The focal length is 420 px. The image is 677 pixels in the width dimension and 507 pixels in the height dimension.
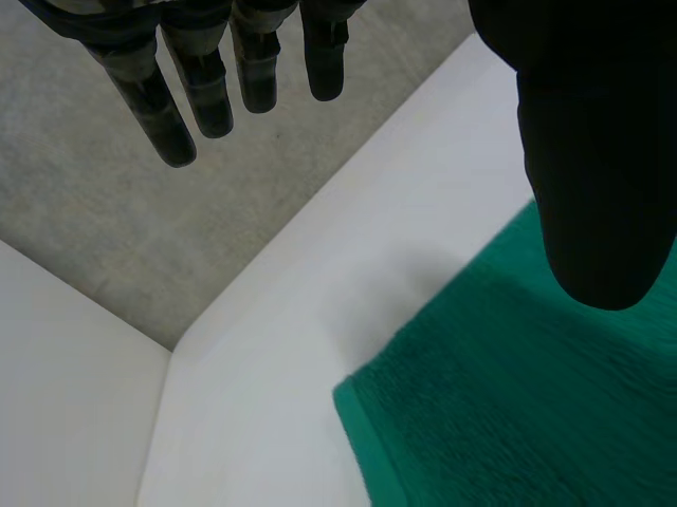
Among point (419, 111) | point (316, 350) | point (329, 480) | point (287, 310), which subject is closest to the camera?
point (329, 480)

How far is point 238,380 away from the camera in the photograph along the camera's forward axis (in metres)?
0.402

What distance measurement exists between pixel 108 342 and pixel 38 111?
1.008 feet

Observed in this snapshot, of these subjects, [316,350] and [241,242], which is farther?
[241,242]

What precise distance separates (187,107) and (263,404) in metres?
0.414

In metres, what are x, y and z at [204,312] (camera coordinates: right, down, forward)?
(-0.210, 0.086, 0.646)

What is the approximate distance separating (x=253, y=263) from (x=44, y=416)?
317 mm

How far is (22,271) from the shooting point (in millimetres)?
526

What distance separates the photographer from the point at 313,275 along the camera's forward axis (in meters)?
0.444

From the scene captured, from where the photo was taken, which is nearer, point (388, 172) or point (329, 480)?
point (329, 480)

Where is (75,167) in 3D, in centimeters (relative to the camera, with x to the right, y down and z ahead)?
(-35.0, -11.9, 54.7)

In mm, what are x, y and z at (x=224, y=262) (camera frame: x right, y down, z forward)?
(-176, 8, 636)

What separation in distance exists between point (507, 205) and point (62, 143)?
54.8 centimetres

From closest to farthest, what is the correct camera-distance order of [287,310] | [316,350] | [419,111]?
[316,350], [287,310], [419,111]

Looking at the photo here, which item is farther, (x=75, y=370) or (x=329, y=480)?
(x=75, y=370)

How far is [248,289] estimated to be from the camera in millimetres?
567

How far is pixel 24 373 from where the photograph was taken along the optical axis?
0.410m

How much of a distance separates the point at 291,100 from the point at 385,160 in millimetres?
175

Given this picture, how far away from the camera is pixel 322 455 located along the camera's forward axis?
0.252m

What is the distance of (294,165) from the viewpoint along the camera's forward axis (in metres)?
0.617

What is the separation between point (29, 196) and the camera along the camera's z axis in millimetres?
544

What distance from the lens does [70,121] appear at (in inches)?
20.86

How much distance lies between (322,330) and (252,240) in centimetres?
31.7
